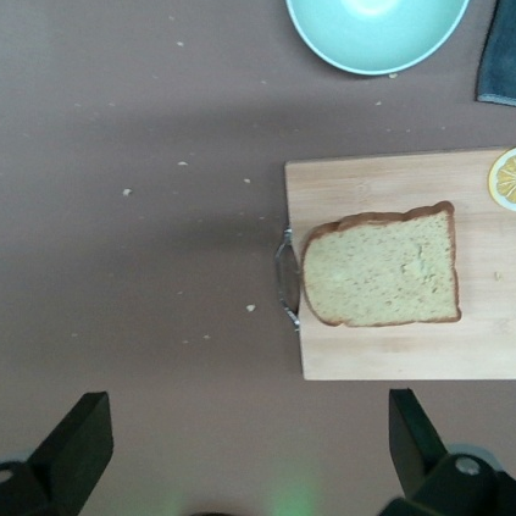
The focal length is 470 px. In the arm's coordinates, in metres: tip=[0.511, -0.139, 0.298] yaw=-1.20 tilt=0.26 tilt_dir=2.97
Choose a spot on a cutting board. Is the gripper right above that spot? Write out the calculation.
Cutting board: at (508, 250)
Going straight down, the gripper lands at: (309, 185)
Gap right in the picture ~ 0.184 m
Gap up in the picture ~ -0.057 m
Picture right, in the arm's axes = (cos(yaw), sin(yaw)) = (cos(-1.20), sin(-1.20)) = (0.362, -0.932)
Picture up, in the arm's axes = (-sin(yaw), cos(yaw)) = (0.932, 0.362)
Move = gap right * picture right + gap up * picture up = 0.184 * (0.362, -0.932) + (-0.057) * (0.932, 0.362) = (0.013, -0.192) m
Goal = tip + move = (0.511, -0.139) + (0.013, -0.192) = (0.524, -0.331) m
Length of the move = sqrt(0.013**2 + (-0.192)**2) = 0.192 m
Lined up (within 0.02 m)? 0.192 >= 0.02, so no
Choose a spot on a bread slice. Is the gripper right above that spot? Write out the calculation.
Bread slice: at (375, 268)
Going straight down, the gripper lands at: (309, 185)
Gap right in the picture ~ 0.062 m
Gap up in the picture ~ -0.073 m
Picture right, in the arm's axes = (cos(yaw), sin(yaw)) = (cos(-1.20), sin(-1.20)) = (0.362, -0.932)
Picture up, in the arm's axes = (-sin(yaw), cos(yaw)) = (0.932, 0.362)
Move = gap right * picture right + gap up * picture up = 0.062 * (0.362, -0.932) + (-0.073) * (0.932, 0.362) = (-0.046, -0.084) m
Goal = tip + move = (0.511, -0.139) + (-0.046, -0.084) = (0.465, -0.223) m
Length of the move = sqrt((-0.046)**2 + (-0.084)**2) = 0.096 m
Lined up (within 0.02 m)? 0.096 >= 0.02, so no
